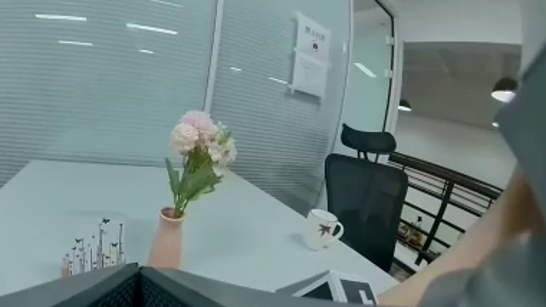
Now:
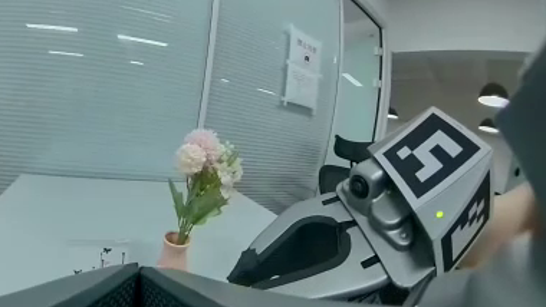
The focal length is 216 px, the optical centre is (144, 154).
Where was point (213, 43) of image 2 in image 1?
[219, 31]
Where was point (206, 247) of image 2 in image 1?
[200, 223]
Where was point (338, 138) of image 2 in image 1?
[345, 127]
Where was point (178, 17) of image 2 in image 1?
[184, 5]
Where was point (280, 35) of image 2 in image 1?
[288, 22]
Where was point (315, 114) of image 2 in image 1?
[323, 102]
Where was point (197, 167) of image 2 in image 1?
[189, 145]
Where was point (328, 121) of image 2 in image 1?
[336, 110]
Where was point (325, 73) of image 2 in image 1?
[334, 62]
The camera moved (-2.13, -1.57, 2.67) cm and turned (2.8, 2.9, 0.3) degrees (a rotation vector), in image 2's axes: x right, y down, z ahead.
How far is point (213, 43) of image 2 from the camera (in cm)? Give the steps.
Same point in image 1: (219, 31)
Lens distortion: too large to triangulate
Depth ~ 96.8 cm
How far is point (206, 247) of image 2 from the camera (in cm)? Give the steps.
Same point in image 1: (200, 223)
Lens distortion: too large to triangulate
Depth ~ 51.5 cm
